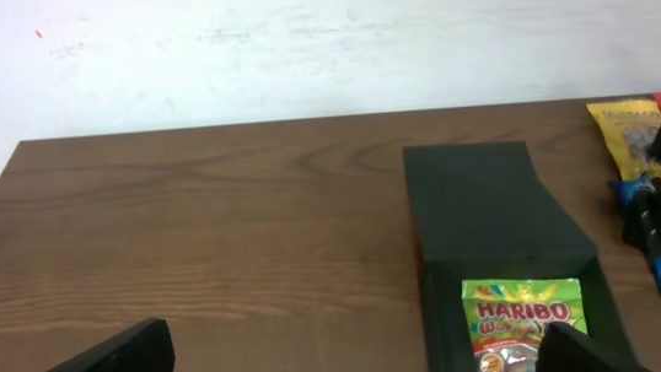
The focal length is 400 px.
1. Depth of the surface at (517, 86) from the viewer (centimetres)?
Roughly 69.1cm
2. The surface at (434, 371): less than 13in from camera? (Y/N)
N
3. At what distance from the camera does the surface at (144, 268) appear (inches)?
Roughly 22.6in
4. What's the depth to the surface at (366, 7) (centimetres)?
Roughly 59.9cm
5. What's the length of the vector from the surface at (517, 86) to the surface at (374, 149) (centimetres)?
Roughly 28.3cm
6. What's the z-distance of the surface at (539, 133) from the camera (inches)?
Roughly 25.6in
